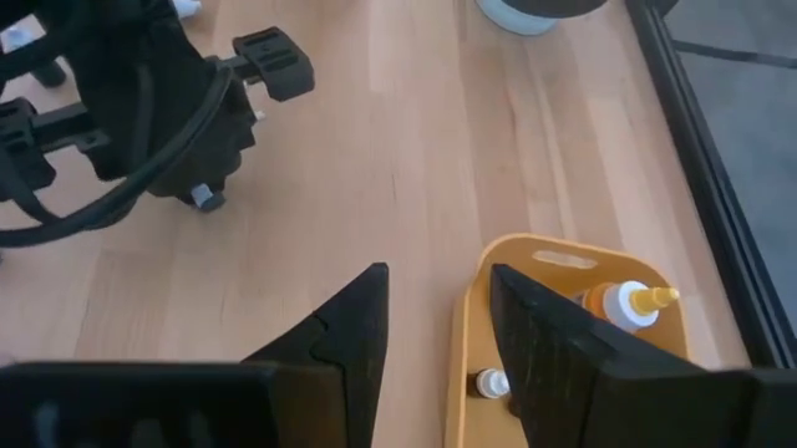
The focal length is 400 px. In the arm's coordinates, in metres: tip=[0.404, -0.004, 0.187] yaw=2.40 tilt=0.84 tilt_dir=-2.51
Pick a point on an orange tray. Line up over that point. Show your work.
Orange tray: pixel (478, 339)
Going straight down, the gripper lands at: (353, 371)
Offset right in the image ≈ 0.093 m
Offset up in the image ≈ 0.026 m
Image right, in the arm's axes = (cos(yaw), sin(yaw)) = (cos(2.40), sin(2.40)) = (-0.737, 0.675)
Image up, in the arm's axes = (-sin(yaw), cos(yaw)) = (-0.675, -0.737)
Move = offset right × image right + offset up × image up = 0.093 × (-0.737, 0.675) + 0.026 × (-0.675, -0.737) = (-0.086, 0.044) m
Target = tip + move = (0.404, -0.004) + (-0.086, 0.044) = (0.318, 0.040) m
Length of the move = √((-0.086)² + 0.044²) = 0.097 m
Lined up before the move (within 0.02 m)? 0.097 ≥ 0.02, so no
